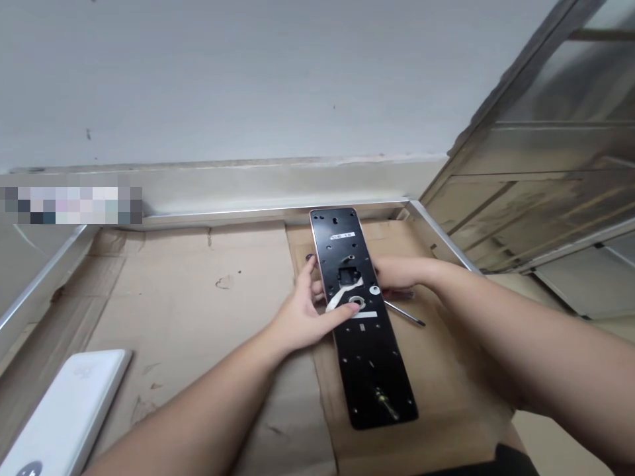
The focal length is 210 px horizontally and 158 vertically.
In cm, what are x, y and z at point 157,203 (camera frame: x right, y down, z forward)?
(-29.2, -8.3, 36.6)

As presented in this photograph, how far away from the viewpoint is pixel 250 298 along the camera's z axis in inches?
14.06

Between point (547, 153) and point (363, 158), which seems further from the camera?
point (547, 153)

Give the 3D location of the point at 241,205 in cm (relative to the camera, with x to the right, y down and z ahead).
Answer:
(-14.4, -8.0, 38.3)

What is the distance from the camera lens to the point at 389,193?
1.470ft

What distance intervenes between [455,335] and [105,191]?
656 millimetres

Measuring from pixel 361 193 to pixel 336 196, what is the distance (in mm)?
56

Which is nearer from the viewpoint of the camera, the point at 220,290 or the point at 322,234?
the point at 322,234

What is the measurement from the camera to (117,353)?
26.8 centimetres

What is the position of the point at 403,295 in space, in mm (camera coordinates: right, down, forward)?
(148, 131, 367)

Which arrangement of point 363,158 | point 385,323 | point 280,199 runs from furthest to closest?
point 280,199, point 363,158, point 385,323

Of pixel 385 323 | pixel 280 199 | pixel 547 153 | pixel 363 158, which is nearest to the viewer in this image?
pixel 385 323

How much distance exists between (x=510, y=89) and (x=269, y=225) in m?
0.47

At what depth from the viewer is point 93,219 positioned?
0.34 meters

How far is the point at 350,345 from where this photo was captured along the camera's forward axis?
264 mm

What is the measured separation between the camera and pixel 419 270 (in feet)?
0.91

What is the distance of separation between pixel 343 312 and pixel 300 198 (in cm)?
27.1

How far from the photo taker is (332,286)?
0.29 metres

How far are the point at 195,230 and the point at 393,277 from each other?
0.40 meters

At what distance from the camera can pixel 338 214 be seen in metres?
0.34

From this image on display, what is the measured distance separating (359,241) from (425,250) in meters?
0.20

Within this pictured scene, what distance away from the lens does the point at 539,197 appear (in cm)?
59.0
